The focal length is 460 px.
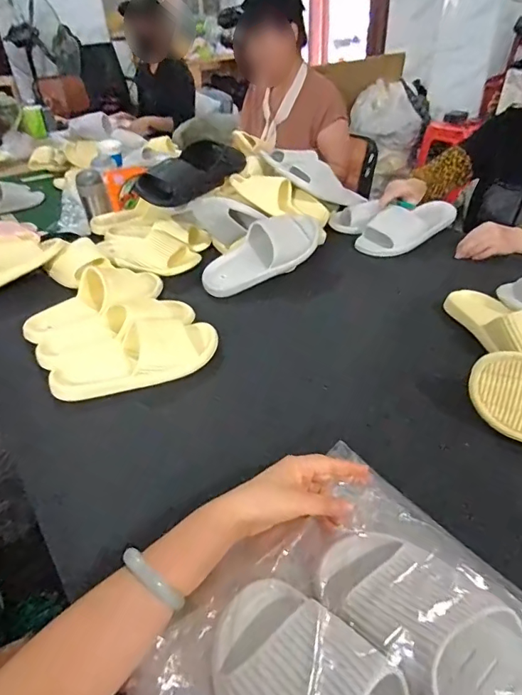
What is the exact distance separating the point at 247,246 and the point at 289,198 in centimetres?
21.7

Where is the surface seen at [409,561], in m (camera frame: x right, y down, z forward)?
(0.131, 0.188, 0.402)

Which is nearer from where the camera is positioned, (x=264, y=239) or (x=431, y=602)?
(x=431, y=602)

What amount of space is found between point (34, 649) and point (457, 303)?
735 millimetres

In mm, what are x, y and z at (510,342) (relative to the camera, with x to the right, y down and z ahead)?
(356, -8, 652)

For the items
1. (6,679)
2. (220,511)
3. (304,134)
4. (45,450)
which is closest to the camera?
(6,679)

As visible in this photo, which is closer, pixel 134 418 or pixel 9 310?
pixel 134 418

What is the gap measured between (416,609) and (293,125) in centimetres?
168.7

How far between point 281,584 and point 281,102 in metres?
1.70

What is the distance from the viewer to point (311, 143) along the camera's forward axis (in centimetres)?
164.4

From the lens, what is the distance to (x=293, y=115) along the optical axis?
169.2 cm

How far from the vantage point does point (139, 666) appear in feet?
1.24

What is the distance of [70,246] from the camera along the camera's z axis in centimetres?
94.3

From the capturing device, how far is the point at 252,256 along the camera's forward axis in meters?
0.89

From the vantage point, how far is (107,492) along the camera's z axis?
65.5 cm

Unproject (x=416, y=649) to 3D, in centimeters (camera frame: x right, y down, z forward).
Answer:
(11.0, 21.3, 32.3)

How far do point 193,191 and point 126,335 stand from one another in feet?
1.65

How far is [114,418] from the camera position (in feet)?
2.25

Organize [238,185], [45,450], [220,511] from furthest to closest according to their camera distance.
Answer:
[238,185] → [45,450] → [220,511]

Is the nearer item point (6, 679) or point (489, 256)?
point (6, 679)

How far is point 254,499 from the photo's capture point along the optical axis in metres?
0.44

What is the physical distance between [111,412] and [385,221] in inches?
26.91

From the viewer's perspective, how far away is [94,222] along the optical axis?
1.18m
